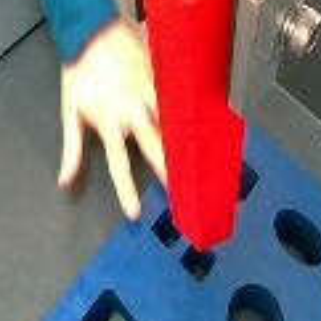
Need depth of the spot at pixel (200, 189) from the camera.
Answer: ~7.0 in
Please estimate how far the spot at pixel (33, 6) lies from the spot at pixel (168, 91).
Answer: ~17.0 in
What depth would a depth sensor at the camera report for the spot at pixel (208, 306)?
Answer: ~12.8 in
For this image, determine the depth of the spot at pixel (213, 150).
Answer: ~6.4 in
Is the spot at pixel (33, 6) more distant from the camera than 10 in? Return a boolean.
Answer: True
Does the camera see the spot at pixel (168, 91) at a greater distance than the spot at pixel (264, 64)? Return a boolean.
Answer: True
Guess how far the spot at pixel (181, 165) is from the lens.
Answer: ~6.8 in
